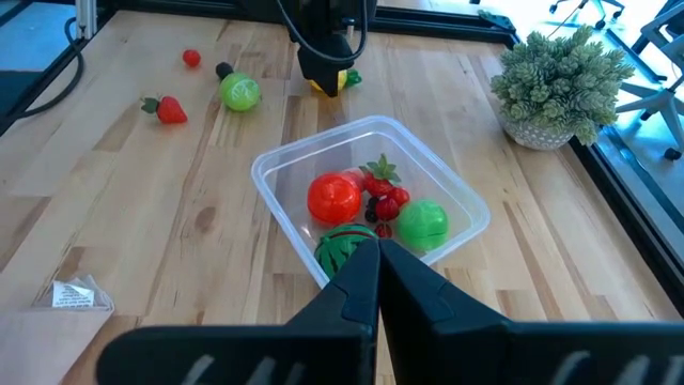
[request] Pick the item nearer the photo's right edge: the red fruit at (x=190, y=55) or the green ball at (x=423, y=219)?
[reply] the green ball
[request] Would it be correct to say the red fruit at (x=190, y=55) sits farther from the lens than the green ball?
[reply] yes
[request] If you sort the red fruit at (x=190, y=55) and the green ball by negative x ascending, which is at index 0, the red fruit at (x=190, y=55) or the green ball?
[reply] the green ball
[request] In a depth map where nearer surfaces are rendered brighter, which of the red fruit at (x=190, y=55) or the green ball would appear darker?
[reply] the red fruit
